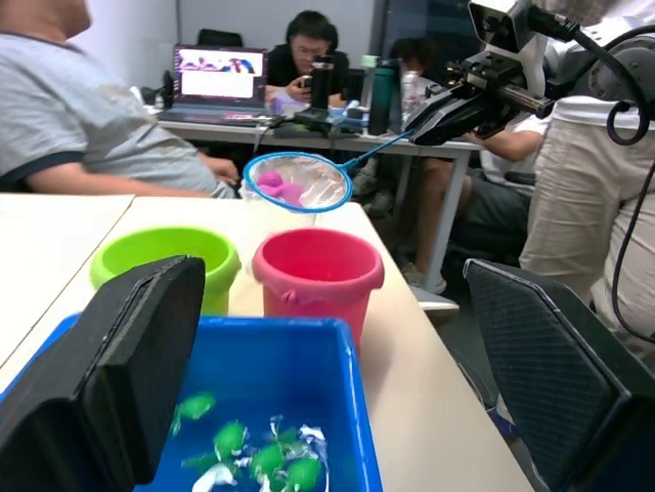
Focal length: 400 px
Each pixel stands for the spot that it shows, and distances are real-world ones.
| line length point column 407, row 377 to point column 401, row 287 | 144 mm |
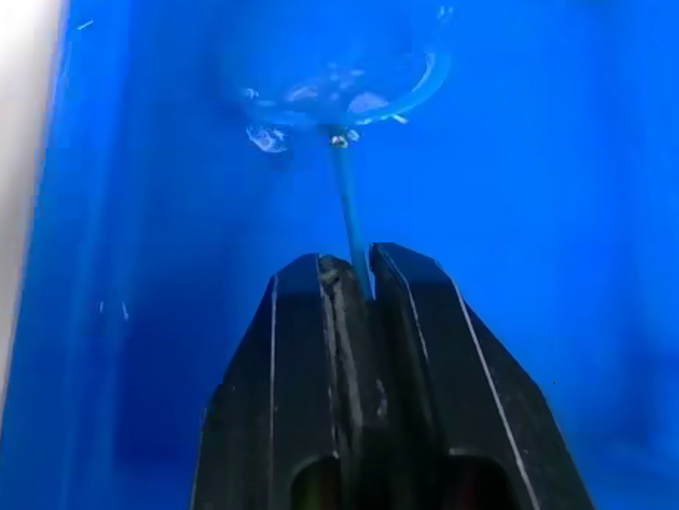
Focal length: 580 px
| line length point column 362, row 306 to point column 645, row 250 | 138 mm |
